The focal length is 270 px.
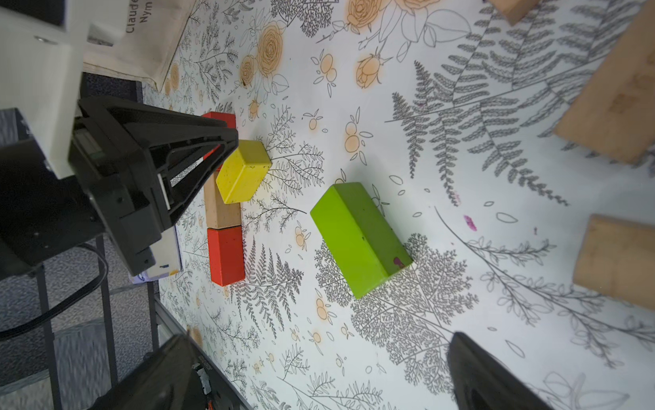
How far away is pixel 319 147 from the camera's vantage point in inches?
8.29

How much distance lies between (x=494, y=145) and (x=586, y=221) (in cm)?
4.5

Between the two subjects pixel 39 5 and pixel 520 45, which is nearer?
pixel 39 5

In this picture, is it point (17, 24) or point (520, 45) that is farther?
point (520, 45)

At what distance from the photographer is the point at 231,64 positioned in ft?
0.949

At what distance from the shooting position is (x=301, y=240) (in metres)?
0.239

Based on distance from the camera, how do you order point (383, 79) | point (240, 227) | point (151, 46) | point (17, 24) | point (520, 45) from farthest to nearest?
1. point (151, 46)
2. point (240, 227)
3. point (383, 79)
4. point (520, 45)
5. point (17, 24)

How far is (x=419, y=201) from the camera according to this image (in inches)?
6.32

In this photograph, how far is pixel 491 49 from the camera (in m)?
0.129

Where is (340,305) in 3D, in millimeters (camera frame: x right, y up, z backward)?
(10, -74, -214)

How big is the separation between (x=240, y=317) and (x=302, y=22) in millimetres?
307

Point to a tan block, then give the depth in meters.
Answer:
(221,209), 0.289 meters

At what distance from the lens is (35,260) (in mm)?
132

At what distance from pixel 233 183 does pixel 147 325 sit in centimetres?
56.6

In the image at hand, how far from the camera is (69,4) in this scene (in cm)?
9.5

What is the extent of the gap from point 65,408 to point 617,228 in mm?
846

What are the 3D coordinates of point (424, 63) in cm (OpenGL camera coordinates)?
(5.4, 7.4, -15.0)

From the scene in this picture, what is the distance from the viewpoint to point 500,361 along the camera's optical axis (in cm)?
14.1
